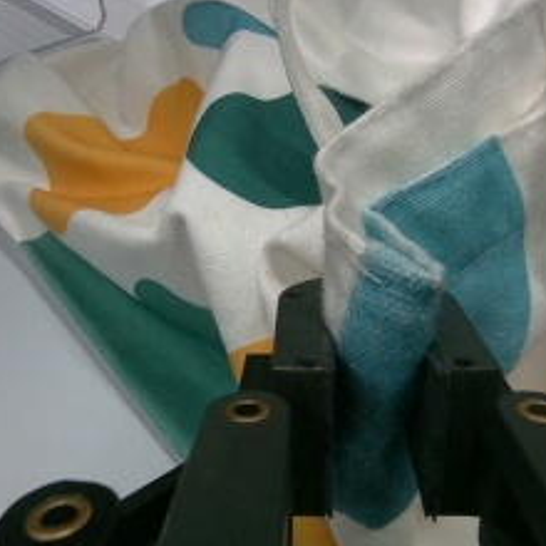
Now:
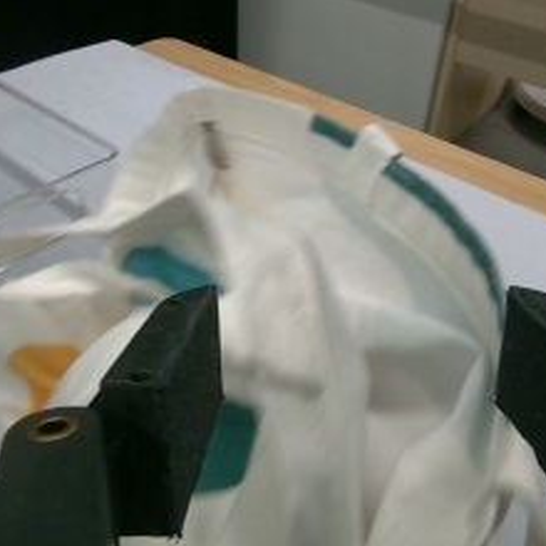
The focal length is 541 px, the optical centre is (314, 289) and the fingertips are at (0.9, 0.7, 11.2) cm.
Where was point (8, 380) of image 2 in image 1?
[22, 155]
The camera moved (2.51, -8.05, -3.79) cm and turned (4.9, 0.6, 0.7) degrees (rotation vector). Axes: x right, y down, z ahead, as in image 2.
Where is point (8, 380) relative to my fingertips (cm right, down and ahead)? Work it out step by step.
In image 1: (22, 155)
Lens distortion: small
With the camera's turn undone = (22, 155) rotated by (-4.9, -0.6, -0.7) degrees = (18, 206)
Shift in y = 206 - 380 = -174 px
Pixels from centre = 206 - 289 = -83 px
Depth = (focal length × move down - pixels from centre × move ahead) / shift = (541 × (-8.05) - (-83) × (-3.79)) / (-174) = (-4355.05 - 314.57) / (-174) = -4669.62 / (-174) = 26.8 cm
Right of the camera = (x - centre x) × depth / focal length = (8 - 314) × 26.8 / 541 = -15.2 cm
Down from the camera = (y - centre y) × depth / focal length = (380 - 289) × 26.8 / 541 = 4.5 cm
Offset = (right, down, depth) - fingertips = (-15.2, 4.5, 26.8) - (0.9, 0.7, 11.2) = (-16.1, 3.8, 15.6) cm
Between the fingers? no
